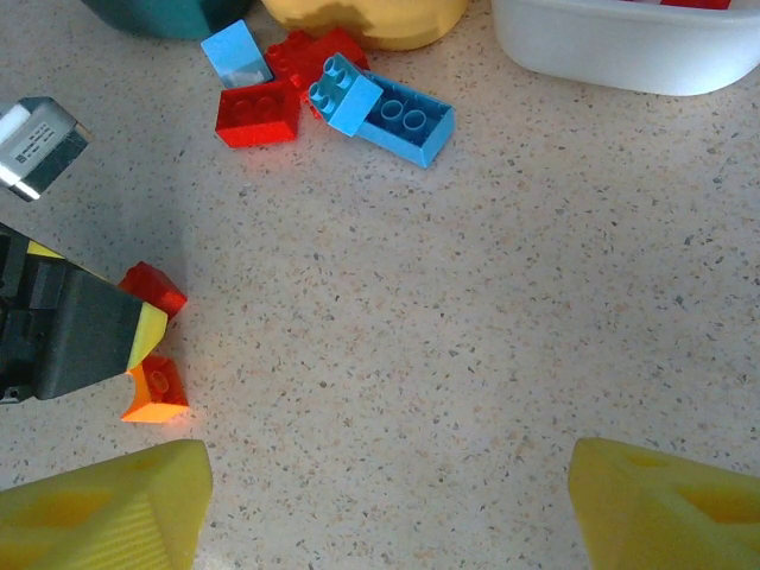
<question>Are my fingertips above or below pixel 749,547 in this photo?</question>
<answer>above</answer>
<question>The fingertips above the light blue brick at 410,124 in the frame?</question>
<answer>no</answer>
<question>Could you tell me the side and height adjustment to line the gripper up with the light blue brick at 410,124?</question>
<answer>right 1.4 centimeters, then up 4.0 centimeters</answer>
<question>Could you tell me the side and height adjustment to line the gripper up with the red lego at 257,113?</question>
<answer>left 8.0 centimeters, then up 4.3 centimeters</answer>
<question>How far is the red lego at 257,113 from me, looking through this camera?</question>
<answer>28.9 centimeters</answer>
